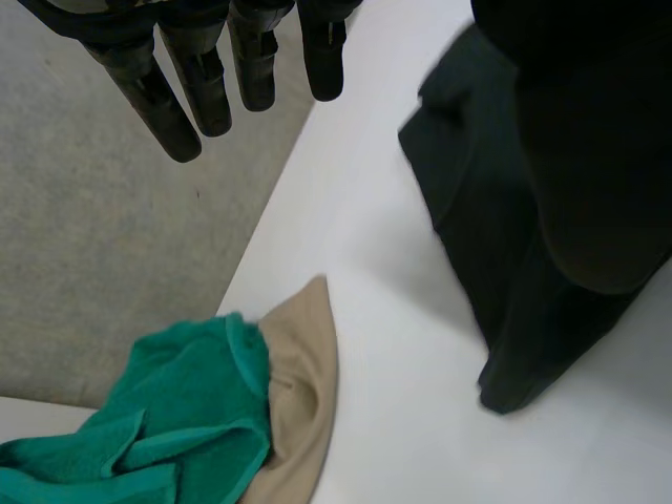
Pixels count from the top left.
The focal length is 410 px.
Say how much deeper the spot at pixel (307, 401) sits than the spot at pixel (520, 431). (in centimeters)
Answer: 11 cm
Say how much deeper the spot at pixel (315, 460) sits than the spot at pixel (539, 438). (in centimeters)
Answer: 11 cm
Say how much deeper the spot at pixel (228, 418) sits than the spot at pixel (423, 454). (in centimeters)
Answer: 7 cm
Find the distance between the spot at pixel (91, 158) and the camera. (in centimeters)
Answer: 53 cm
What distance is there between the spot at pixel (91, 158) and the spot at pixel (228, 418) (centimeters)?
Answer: 41 cm
